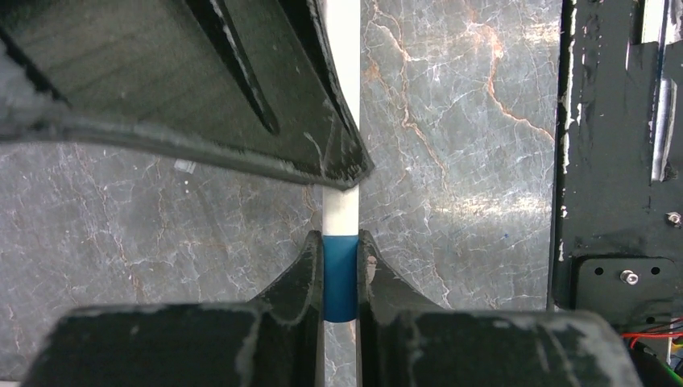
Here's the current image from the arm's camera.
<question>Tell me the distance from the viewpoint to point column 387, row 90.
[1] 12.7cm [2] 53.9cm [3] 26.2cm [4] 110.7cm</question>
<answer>3</answer>
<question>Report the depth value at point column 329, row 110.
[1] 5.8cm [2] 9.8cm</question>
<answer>2</answer>
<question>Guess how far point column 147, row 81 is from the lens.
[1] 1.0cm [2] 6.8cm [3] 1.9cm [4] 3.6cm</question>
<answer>2</answer>
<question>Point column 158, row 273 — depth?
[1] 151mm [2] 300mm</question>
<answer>2</answer>
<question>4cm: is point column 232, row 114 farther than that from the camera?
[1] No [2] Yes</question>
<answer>2</answer>
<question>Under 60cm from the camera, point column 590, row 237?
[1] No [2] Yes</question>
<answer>2</answer>
